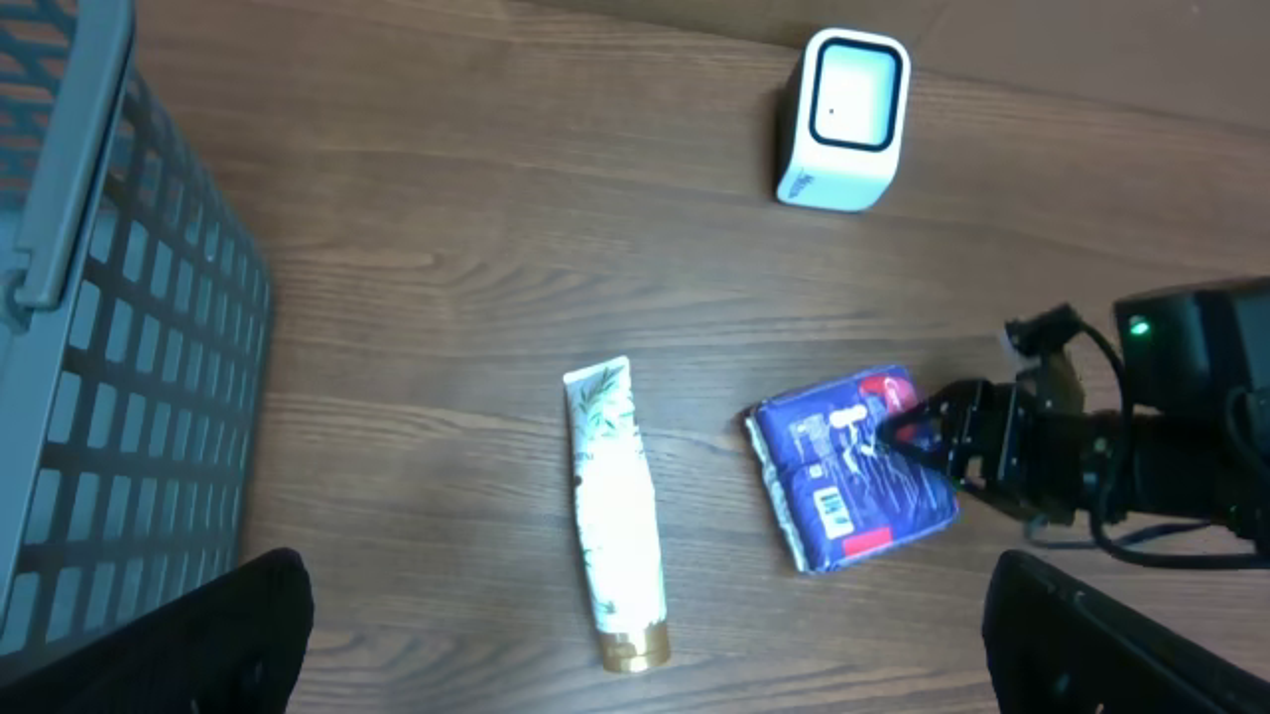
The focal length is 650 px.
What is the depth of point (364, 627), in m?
0.45
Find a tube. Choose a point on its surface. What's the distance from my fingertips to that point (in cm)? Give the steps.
Where the fingertips would meet: pixel (632, 587), depth ~ 9.5 cm
Tube: pixel (616, 502), depth ~ 44.5 cm
Ahead = object depth - fingertip depth = 44.5 - 9.5 = 35.0 cm
Right of the fingertips ~ -1.5 cm
Down from the fingertips ~ 6.5 cm
Straight-line distance = sqrt(ahead**2 + right**2 + down**2) = sqrt(35.0**2 + (-1.5)**2 + 6.5**2) = 35.6 cm
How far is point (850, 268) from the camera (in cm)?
56.3
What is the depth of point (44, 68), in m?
0.32
